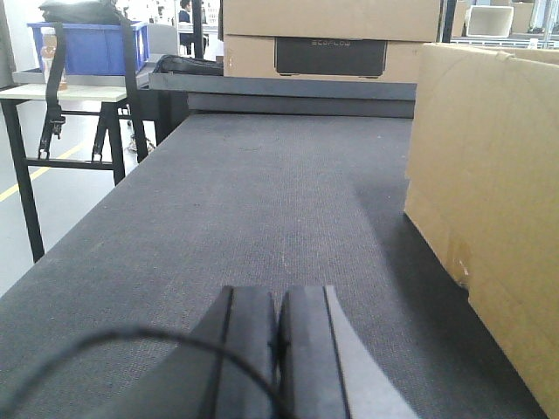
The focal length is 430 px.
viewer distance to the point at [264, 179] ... 0.62 m
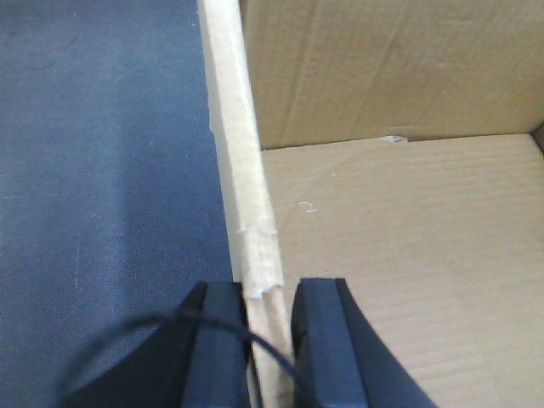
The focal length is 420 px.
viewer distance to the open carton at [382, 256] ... 0.31 m
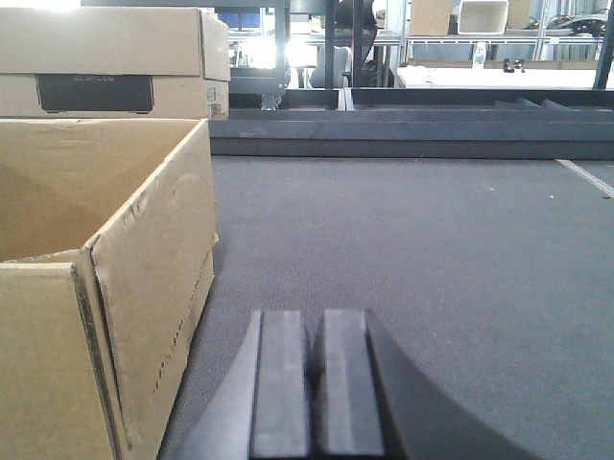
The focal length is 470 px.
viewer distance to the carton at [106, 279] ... 0.24 m
